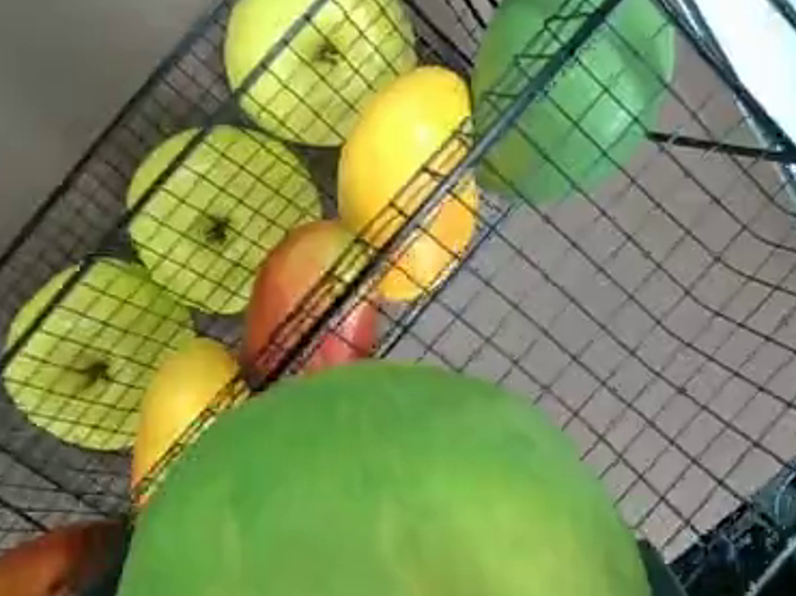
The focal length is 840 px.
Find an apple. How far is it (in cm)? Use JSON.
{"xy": [379, 579], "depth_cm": 9.8}
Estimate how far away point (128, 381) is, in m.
0.47
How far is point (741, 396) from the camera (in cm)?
67.5
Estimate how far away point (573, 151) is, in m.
0.33
